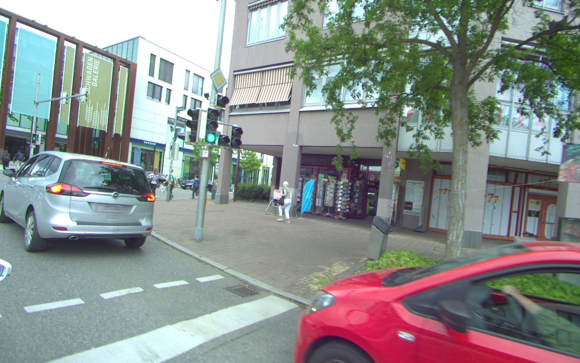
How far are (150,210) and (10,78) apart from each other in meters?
31.6

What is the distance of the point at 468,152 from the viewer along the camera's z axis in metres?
5.27

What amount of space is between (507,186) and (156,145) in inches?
1540

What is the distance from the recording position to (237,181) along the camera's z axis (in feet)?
70.5

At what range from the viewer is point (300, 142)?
14.1 m

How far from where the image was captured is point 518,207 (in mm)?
13707

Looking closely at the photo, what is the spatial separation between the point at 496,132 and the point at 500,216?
8112 millimetres

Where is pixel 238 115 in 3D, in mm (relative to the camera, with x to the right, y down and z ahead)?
(-2877, -3900, 16351)

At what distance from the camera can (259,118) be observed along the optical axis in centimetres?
1559

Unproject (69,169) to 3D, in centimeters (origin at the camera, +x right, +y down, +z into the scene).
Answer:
(-355, -31, 476)

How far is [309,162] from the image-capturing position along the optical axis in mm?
16722

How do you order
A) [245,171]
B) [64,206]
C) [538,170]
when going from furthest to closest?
[245,171], [538,170], [64,206]

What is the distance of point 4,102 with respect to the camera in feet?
85.4

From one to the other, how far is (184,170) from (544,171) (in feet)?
137

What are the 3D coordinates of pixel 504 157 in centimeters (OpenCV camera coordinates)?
(771, -111, 1080)

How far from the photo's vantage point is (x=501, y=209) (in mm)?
13607

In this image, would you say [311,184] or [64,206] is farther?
[311,184]

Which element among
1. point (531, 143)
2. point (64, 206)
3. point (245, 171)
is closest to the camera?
point (64, 206)

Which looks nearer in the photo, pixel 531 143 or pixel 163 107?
pixel 531 143

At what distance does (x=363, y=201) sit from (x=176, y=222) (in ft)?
33.2

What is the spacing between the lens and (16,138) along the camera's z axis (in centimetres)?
4507

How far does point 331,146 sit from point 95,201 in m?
10.1

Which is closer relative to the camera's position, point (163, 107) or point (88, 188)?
point (88, 188)
